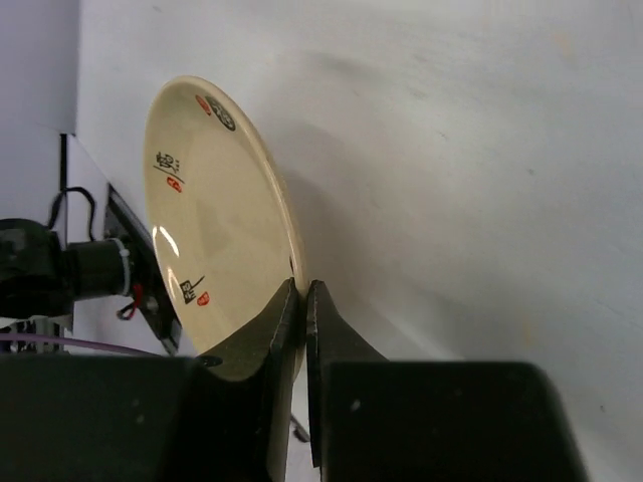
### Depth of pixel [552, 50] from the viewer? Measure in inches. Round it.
5 in

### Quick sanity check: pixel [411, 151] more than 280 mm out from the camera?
no

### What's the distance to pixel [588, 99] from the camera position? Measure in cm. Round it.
13 cm

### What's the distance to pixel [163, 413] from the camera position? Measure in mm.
31 mm

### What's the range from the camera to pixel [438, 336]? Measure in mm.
176 mm

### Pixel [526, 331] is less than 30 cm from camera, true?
yes

